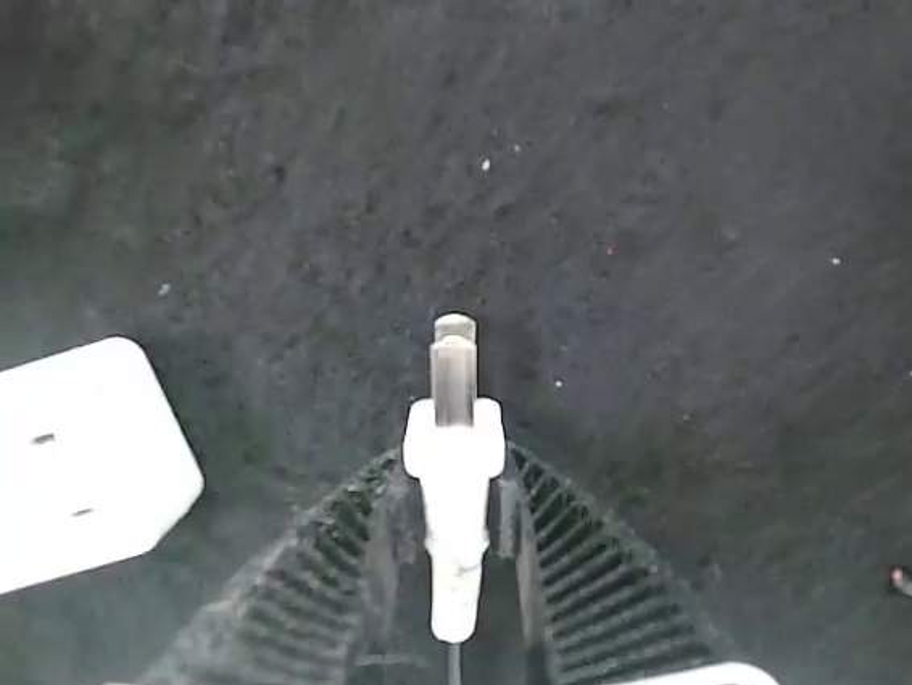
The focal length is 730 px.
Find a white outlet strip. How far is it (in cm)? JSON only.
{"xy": [102, 476], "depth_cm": 10.7}
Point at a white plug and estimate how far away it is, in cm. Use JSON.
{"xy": [453, 452], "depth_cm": 11.0}
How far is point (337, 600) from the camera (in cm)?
9.1
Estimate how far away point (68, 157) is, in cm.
10.8
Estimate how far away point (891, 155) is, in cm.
11.1
